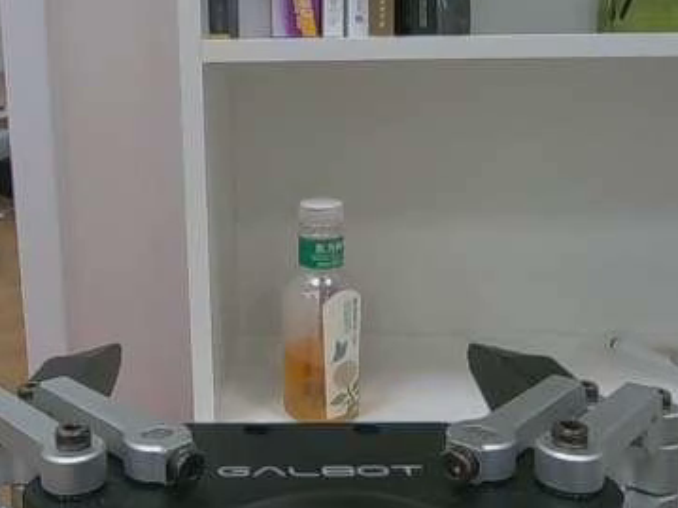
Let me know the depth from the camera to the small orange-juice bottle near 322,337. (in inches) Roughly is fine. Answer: 26 inches
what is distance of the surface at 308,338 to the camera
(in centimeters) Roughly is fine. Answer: 66 centimeters
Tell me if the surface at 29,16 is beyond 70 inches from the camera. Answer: no
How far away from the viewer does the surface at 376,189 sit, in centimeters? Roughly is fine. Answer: 86 centimeters
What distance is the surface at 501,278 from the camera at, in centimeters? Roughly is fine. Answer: 89 centimeters
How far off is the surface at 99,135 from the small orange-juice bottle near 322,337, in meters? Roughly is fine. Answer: 0.38 meters
